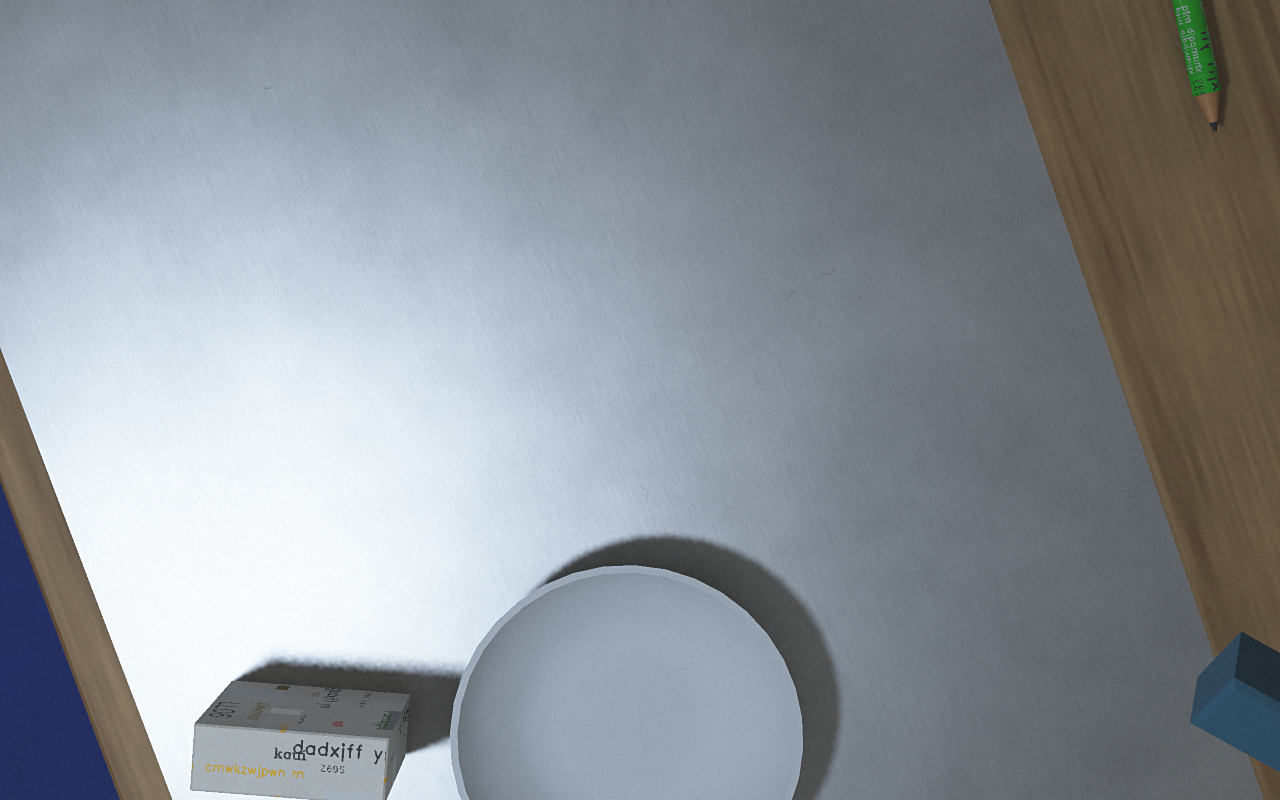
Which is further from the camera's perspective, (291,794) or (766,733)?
(766,733)

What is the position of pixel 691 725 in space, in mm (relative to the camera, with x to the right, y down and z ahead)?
(21, 135, 960)

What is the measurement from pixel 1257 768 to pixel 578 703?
285 millimetres

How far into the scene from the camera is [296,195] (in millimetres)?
947

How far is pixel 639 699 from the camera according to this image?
3.148 ft

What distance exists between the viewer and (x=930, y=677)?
96.3cm

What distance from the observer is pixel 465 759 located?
933 mm

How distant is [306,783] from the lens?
2.889 ft

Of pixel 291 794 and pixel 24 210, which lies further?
pixel 24 210

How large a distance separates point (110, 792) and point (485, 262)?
1.08 metres

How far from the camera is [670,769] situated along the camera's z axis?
962 millimetres

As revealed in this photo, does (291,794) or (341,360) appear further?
(341,360)

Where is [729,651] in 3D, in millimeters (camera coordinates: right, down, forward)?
(37, 103, 948)

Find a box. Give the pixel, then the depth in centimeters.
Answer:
(300,742), 87.9 centimeters

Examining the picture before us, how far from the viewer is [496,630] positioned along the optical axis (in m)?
0.92

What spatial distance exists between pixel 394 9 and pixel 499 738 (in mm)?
301

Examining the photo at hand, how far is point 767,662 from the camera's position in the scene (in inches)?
36.75

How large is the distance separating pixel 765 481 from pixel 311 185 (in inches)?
8.76
